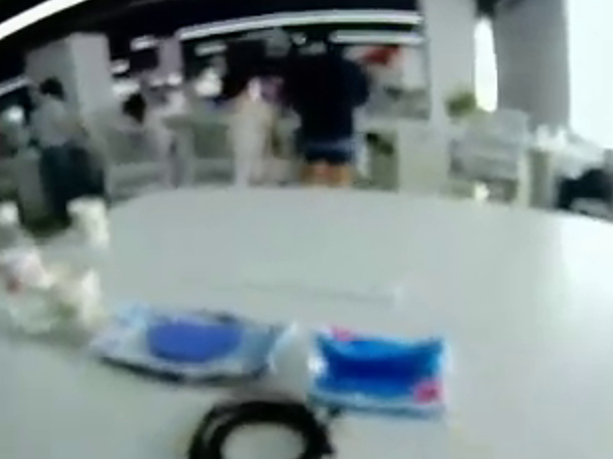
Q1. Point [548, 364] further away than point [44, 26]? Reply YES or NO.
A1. NO

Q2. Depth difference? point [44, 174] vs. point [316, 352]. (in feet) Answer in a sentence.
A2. Point [44, 174] sits 9.5 ft further back.

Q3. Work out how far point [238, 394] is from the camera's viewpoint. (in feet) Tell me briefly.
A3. Approximately 1.2 ft.

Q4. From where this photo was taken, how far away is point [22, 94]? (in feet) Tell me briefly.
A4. Roughly 13.7 ft.

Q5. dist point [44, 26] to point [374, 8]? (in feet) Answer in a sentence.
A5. They're about 13.9 ft apart.

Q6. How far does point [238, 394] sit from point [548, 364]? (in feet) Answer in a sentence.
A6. My estimate is 1.2 ft.

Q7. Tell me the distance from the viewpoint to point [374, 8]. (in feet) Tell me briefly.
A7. Somewhere near 17.6 ft.

